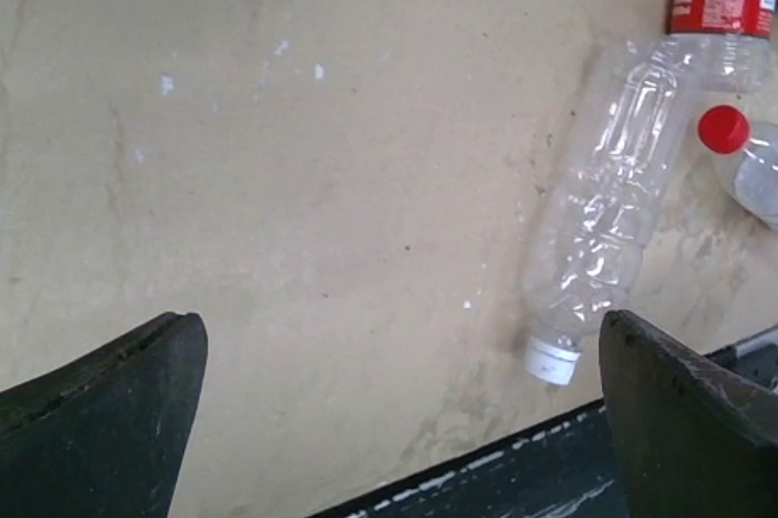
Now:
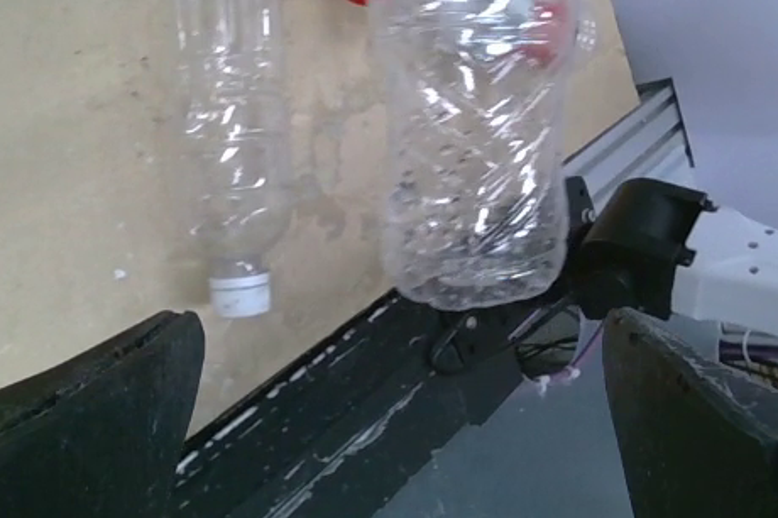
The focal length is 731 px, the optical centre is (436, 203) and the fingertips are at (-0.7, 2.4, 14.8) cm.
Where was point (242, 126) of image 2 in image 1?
[620, 229]
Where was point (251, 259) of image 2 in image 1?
[573, 337]
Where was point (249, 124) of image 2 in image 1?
[627, 230]
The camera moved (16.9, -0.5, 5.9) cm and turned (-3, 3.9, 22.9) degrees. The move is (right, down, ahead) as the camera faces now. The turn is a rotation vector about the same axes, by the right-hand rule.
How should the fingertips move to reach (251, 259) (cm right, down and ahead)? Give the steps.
In image 1: (573, 337)
Lens distortion: small
Without the rotation = (573, 337) rotated by (3, -3.9, -22.9) degrees = (556, 245)
Parallax in x = 556 - 251 = 305 px
Pixels from centre = 556 - 436 = 120 px
Depth = (focal length × move right - pixels from centre × move ahead) / parallax = (731 × 16.9 - 120 × 5.9) / 305 = (12353.9 - 708) / 305 = 11645.9 / 305 = 38.2 cm
Right of the camera = (x - centre x) × depth / focal length = (251 - 436) × 38.2 / 731 = -9.7 cm
Down from the camera = (y - centre y) × depth / focal length = (259 - 203) × 38.2 / 731 = 2.9 cm
Offset = (right, down, depth) - fingertips = (-9.7, 2.9, 38.2) - (-0.7, 2.4, 14.8) = (-9.0, 0.5, 23.4) cm
Would the fingertips close on that exact spot? no
